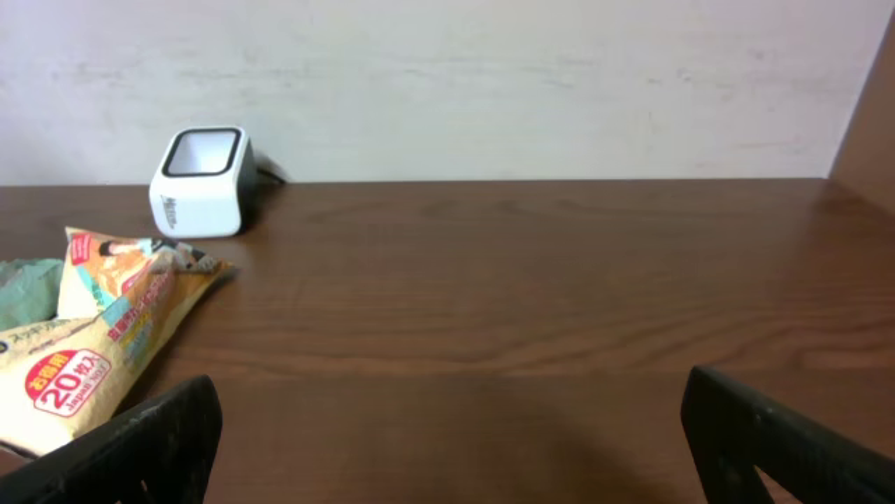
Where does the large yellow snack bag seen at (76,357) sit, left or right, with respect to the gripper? left
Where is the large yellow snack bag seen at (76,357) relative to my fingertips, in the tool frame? Left: 21.7 cm, down: 9.6 cm, forward: 14.0 cm.
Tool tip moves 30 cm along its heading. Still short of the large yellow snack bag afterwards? No.
